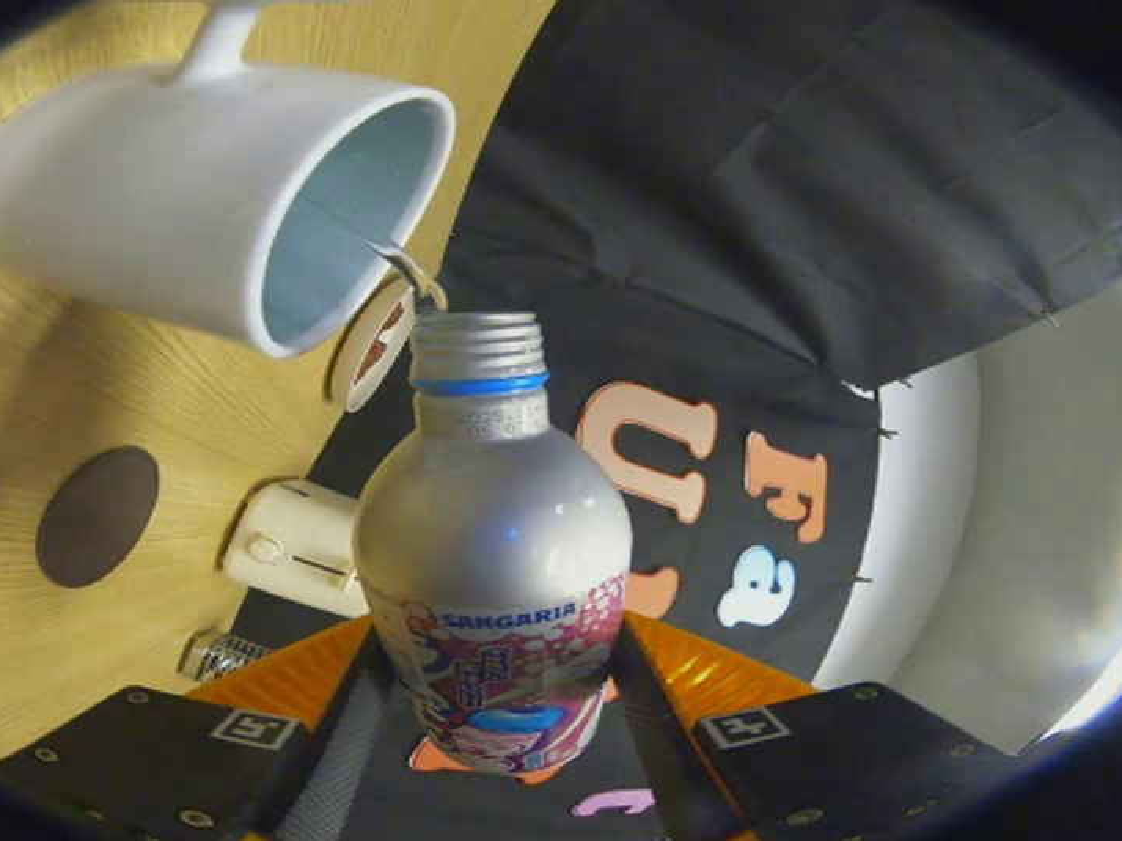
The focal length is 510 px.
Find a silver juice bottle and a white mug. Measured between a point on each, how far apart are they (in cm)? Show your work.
Silver juice bottle: pixel (492, 514), depth ≈ 9.7 cm
White mug: pixel (184, 189), depth ≈ 6.4 cm
Gap in the image plane ≈ 8.1 cm
Depth gap = 9.7 − 6.4 = 3.3 cm
Distance = √(gap in the image plane² + depth gap²) = √(8.1² + 3.3²) = 8.7 cm
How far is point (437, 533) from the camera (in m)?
0.097
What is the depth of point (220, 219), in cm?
6.6
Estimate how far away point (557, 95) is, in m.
0.596
